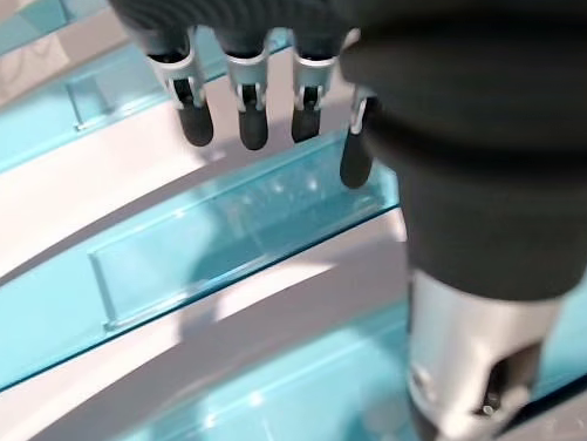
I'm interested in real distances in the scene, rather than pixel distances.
Operator: Please determine how far apart point (157, 217) and point (38, 379) are.
Robot: Just about 9.4 cm.
Operator: I want to know how far point (38, 379) is from the camera.
Robot: Roughly 15.7 cm.
Operator: Give me the direct distance from point (130, 131) to point (231, 330).
Robot: About 16.0 cm.
Operator: I want to know how far point (157, 217) is from the camera.
Robot: Maybe 18.1 cm.
Operator: What is the distance between the camera and point (24, 26)?
Robot: I'd estimate 34.1 cm.
Operator: how much deeper in the frame is point (143, 122) than point (231, 330)
Robot: 9.3 cm more distance.
Operator: Checking: how far is point (26, 178) from my camera right now?
Robot: Approximately 24.3 cm.
Operator: What's the straight distance from point (24, 26) over to point (26, 178)?
Robot: I get 18.3 cm.
